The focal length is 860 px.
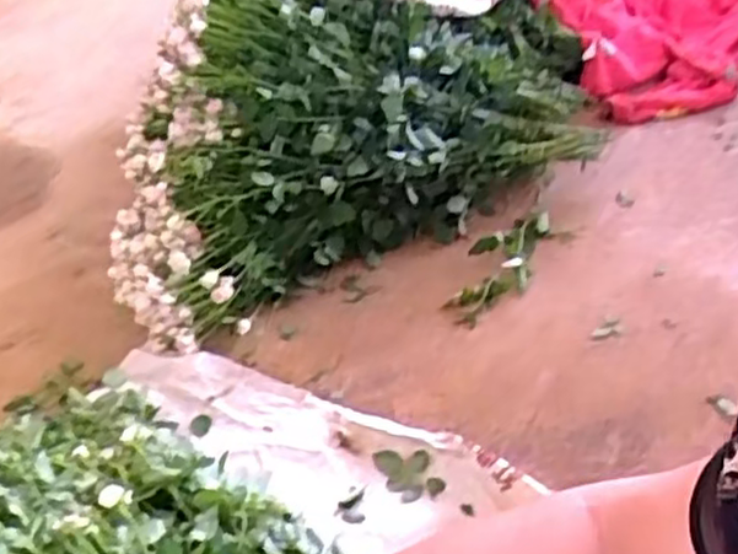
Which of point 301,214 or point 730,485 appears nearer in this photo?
point 730,485

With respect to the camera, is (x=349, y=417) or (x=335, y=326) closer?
(x=349, y=417)

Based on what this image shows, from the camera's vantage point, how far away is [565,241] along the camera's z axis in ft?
4.242

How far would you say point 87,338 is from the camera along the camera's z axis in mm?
1240

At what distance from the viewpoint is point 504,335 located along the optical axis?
44.55 inches

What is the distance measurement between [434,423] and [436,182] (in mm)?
437

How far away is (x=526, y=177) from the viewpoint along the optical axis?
137.8 cm

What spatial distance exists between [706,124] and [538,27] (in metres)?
0.356

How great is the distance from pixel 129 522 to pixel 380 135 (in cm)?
71.2

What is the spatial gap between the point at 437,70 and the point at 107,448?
30.68 inches

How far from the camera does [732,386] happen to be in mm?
1039

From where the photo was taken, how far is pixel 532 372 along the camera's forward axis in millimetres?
1080

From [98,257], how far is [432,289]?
0.563 m

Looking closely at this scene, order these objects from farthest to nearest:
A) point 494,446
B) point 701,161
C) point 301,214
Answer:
point 701,161 > point 301,214 > point 494,446

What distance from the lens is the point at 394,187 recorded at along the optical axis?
1296 millimetres

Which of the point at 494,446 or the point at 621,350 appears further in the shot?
the point at 621,350

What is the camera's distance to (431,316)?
1205 mm

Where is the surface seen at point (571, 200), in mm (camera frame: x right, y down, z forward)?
(317, -120, 1373)

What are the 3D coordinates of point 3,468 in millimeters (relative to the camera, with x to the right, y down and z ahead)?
(-350, 183, 804)

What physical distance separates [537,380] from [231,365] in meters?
0.391

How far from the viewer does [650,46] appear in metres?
1.737

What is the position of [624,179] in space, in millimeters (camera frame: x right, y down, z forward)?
(412, -158, 1417)

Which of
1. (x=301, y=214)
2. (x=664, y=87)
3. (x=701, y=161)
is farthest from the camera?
(x=664, y=87)
